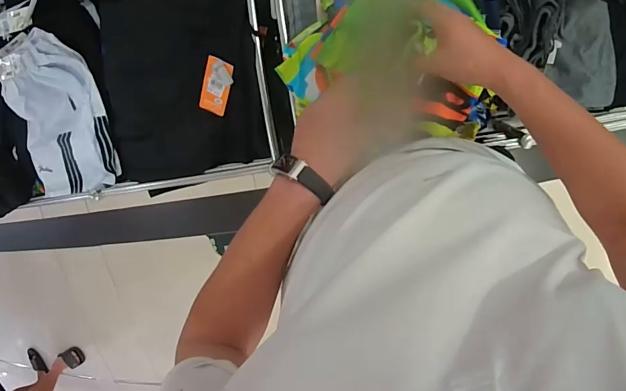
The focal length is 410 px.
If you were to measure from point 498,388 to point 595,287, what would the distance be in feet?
0.343

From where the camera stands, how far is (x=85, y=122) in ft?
2.302

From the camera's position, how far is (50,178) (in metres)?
0.775

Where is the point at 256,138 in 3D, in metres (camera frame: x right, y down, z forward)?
(-0.094, -0.094, 0.676)

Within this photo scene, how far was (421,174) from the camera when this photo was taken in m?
0.372

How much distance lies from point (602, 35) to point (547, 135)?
0.416m

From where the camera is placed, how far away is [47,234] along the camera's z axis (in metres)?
1.909

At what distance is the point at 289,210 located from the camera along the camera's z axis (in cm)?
42.3

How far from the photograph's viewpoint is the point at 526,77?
1.239 feet

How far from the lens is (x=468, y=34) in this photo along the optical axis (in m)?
0.408

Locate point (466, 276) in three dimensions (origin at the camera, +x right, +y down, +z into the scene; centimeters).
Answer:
(9.9, 5.6, 25.7)

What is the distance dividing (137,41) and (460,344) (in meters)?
0.709

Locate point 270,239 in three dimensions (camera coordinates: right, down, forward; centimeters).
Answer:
(-4.3, 4.5, 41.6)

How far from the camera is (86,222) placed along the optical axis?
181.0cm

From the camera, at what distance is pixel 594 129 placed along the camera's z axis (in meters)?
0.335
